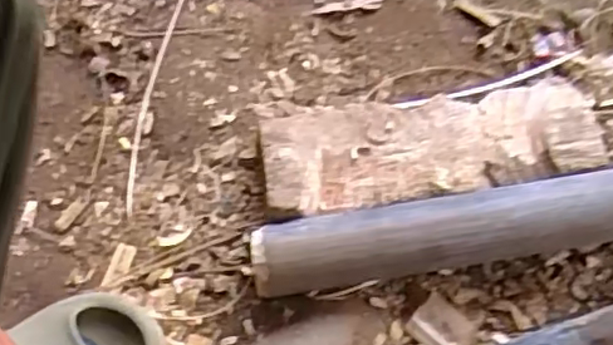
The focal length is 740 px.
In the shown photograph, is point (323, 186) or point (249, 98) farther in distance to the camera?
point (249, 98)

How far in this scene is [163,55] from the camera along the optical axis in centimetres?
73.5

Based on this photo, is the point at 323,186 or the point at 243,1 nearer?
the point at 323,186

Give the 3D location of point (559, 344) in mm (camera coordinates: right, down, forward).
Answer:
(201, 137, 609)

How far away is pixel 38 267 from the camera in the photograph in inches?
25.85

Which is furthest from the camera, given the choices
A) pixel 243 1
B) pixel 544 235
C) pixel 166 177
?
pixel 243 1

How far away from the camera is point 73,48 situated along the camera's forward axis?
754mm

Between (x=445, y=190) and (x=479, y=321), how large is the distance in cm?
11.3

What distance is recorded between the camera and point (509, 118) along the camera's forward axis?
68.0 centimetres

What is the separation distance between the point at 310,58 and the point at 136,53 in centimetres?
17.6

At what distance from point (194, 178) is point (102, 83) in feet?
0.493

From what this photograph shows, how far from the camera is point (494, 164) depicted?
65.5 cm

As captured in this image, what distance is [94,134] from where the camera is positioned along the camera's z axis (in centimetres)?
71.5

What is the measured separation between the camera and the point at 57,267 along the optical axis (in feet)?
2.152

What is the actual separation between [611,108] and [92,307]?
0.504 meters

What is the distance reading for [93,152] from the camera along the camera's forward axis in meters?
0.708

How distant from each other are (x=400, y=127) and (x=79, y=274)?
311mm

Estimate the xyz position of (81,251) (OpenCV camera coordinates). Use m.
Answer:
(-0.203, 0.071, 0.662)

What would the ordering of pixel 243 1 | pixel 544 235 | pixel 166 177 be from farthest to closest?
pixel 243 1, pixel 166 177, pixel 544 235

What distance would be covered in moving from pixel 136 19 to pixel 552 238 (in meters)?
0.454

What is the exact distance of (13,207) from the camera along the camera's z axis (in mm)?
414

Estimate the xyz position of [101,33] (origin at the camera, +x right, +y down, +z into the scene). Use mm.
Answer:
(-212, -144, 753)
